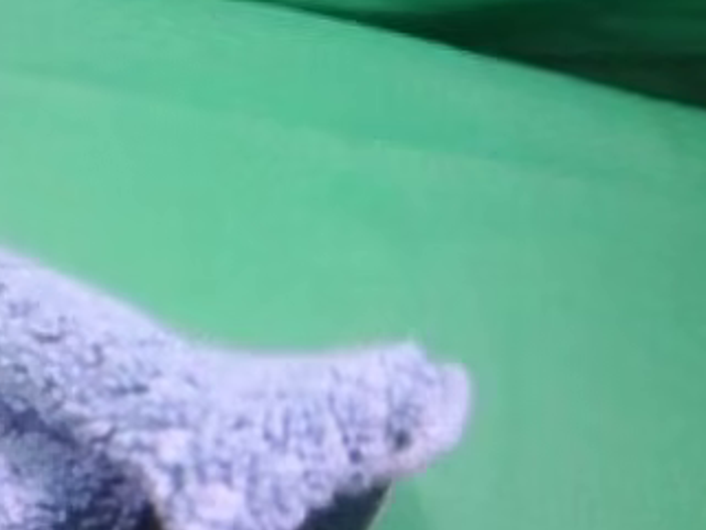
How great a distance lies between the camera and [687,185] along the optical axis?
56.1 centimetres

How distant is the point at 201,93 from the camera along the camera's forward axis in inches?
21.15

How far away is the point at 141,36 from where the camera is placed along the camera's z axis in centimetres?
54.8

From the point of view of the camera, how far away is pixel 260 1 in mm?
577

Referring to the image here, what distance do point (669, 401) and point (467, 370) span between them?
7.5 centimetres

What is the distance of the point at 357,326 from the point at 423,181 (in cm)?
7.1

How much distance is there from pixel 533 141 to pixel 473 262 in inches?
2.66

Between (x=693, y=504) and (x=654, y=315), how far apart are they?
0.074 metres

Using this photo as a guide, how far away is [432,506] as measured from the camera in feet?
1.538

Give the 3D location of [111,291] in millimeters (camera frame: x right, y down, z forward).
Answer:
(-89, 9, 485)

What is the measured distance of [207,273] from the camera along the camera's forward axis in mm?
496

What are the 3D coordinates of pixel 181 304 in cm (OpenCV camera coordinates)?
(-6.3, 1.4, 48.8)

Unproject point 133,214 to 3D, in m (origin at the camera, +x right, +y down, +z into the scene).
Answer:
(-0.083, -0.020, 0.503)

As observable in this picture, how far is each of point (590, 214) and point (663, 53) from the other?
0.298 feet

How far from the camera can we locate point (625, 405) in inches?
19.80

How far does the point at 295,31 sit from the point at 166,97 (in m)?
0.069

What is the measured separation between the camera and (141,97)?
1.741ft

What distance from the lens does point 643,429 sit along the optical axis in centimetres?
50.0
